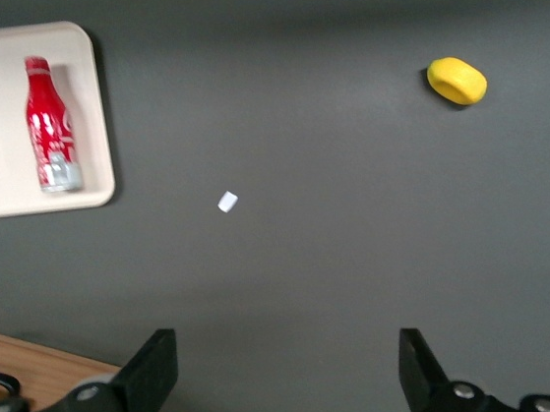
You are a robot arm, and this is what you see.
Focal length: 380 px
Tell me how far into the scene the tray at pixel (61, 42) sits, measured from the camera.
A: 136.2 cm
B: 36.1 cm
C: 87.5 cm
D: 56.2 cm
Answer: D
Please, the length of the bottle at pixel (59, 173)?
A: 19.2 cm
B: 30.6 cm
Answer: A
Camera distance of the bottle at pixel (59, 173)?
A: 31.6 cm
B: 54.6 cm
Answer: B
